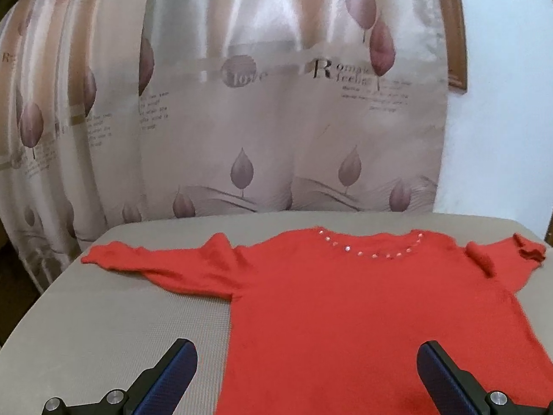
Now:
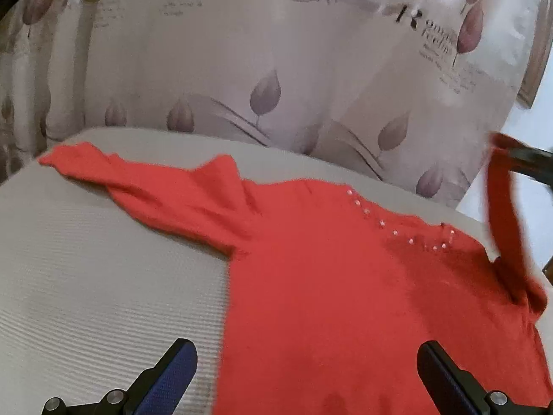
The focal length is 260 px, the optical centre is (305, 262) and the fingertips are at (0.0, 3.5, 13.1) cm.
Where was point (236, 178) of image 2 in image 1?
[227, 245]
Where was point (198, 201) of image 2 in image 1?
[206, 268]
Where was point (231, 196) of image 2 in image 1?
[226, 259]
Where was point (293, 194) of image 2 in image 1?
[272, 245]
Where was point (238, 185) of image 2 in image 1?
[228, 251]
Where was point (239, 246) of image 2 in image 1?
[237, 294]
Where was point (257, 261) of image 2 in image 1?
[252, 302]
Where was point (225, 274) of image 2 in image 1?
[229, 316]
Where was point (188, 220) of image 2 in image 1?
[201, 284]
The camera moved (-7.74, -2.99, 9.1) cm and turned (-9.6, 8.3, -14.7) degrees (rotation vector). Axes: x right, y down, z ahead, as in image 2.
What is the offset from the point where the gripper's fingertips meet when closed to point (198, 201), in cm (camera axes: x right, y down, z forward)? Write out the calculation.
Same point in image 1: (206, 268)
Lens distortion: small
With the camera's turn undone = (206, 268) rotated by (9.6, -8.3, 14.7) degrees = (166, 191)
Disparity in x = 166 - 198 = -32 px
Pixels from centre = 166 - 305 = -139 px
Depth = (focal length · move right - pixels from centre · move ahead) / disparity = (260 · (-7.74) - (-139) · 9.1) / (-32) = (-2012.4 - (-1264.9)) / (-32) = -747.5 / (-32) = 23.4 cm
Right of the camera ≈ -10.4 cm
Down from the camera ≈ -6.0 cm
Offset = (right, down, depth) - fingertips = (-10.4, -6.0, 23.4) - (0.0, 3.5, 13.1) = (-10.4, -9.5, 10.3) cm
Between the fingers? no
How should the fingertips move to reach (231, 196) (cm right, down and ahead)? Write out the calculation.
Same point in image 1: (226, 259)
Lens distortion: small
With the camera's turn undone = (226, 259) rotated by (9.6, -8.3, 14.7) degrees = (190, 187)
Disparity in x = 190 - 231 = -41 px
Pixels from centre = 190 - 305 = -115 px
Depth = (focal length · move right - pixels from centre · move ahead) / disparity = (260 · (-7.74) - (-115) · 9.1) / (-41) = (-2012.4 - (-1046.5)) / (-41) = -965.9 / (-41) = 23.6 cm
Right of the camera ≈ -7.0 cm
Down from the camera ≈ -6.4 cm
Offset = (right, down, depth) - fingertips = (-7.0, -6.4, 23.6) - (0.0, 3.5, 13.1) = (-7.0, -9.9, 10.5) cm
Between the fingers? no
